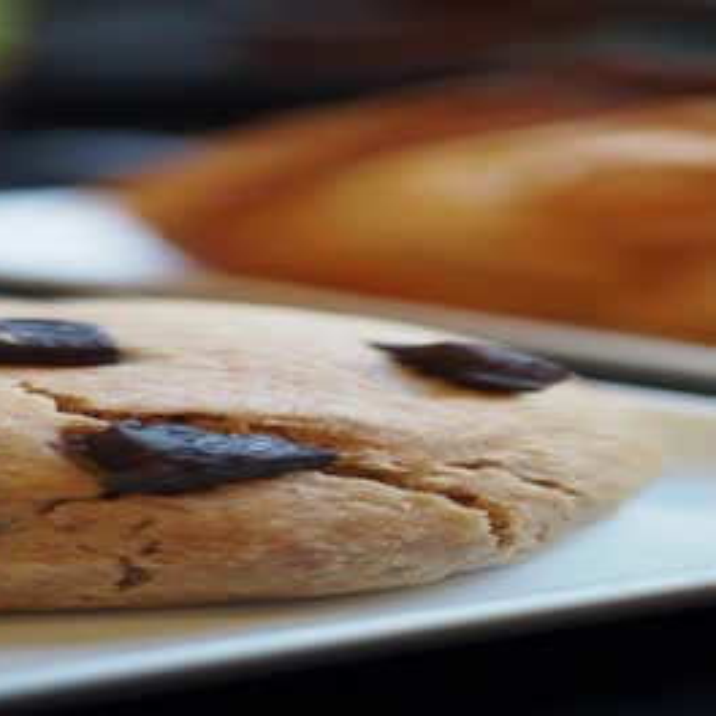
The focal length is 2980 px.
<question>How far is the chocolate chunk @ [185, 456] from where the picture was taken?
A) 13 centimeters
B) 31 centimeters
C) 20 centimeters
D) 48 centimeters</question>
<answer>C</answer>
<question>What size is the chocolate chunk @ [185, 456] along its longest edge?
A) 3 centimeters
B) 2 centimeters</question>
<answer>B</answer>
